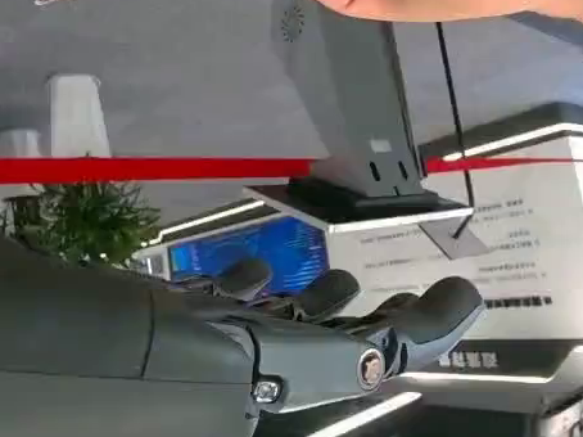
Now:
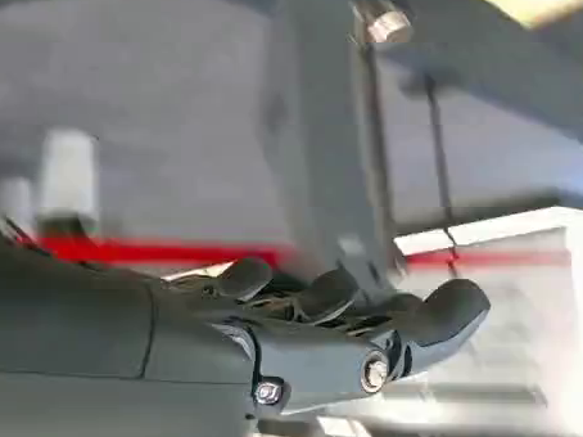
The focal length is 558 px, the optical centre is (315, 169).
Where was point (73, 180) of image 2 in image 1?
[82, 126]
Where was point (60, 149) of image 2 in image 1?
[66, 95]
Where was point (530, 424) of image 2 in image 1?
[542, 328]
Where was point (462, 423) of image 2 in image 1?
[479, 335]
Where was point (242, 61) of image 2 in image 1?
out of view
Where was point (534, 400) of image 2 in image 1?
[543, 305]
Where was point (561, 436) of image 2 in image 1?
[571, 339]
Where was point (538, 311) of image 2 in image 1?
[544, 221]
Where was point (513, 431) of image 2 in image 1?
[524, 335]
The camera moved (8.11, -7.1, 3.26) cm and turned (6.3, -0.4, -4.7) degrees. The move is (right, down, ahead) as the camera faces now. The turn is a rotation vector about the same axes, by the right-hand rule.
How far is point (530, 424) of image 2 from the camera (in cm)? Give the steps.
Match in image 1: (542, 328)
Lens distortion: small
Corrected for the turn = (542, 328) rotated by (-6.3, 0.4, 4.7) degrees = (539, 417)
Parallax in x = 539 - 530 = 9 px, too small to triangulate
Estimated depth ≈ 522.9 cm
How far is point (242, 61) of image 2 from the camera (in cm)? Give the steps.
Match in image 1: out of view, so can't triangulate
Estimated depth ≈ 226.5 cm
